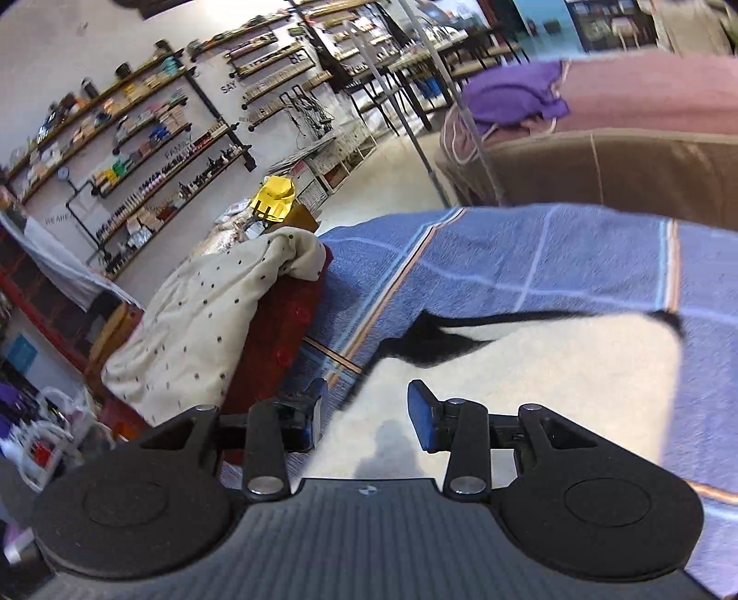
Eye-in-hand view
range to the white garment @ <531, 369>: 10.7 inches
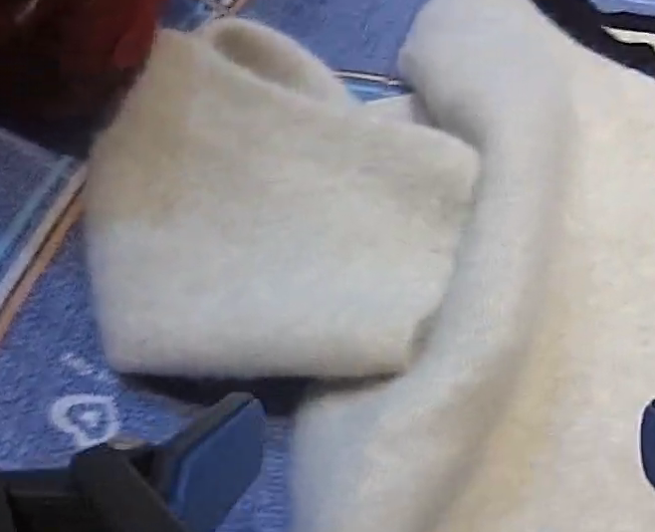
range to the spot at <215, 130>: 13.1 inches
